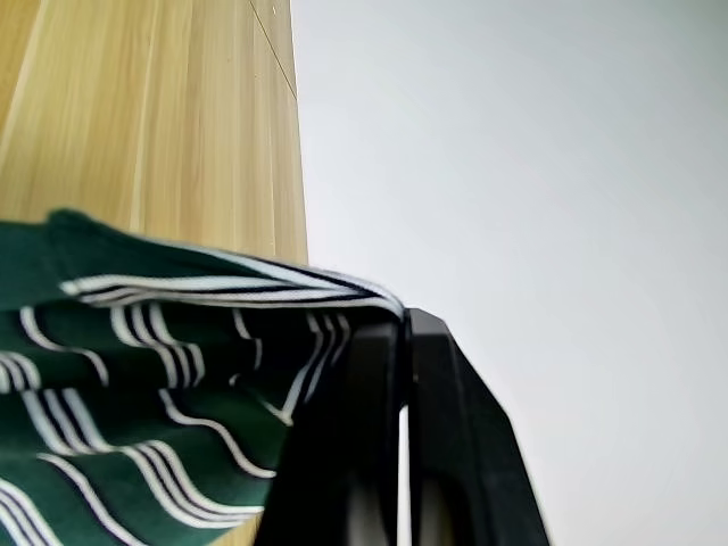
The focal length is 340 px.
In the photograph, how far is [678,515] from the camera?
0.534 metres

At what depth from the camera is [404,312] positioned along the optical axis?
0.273 feet

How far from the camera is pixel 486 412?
0.060 meters

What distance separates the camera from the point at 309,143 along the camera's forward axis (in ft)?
2.403

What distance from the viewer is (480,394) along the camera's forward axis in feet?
0.203

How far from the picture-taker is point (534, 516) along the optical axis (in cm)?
5.1

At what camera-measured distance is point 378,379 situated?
65 mm
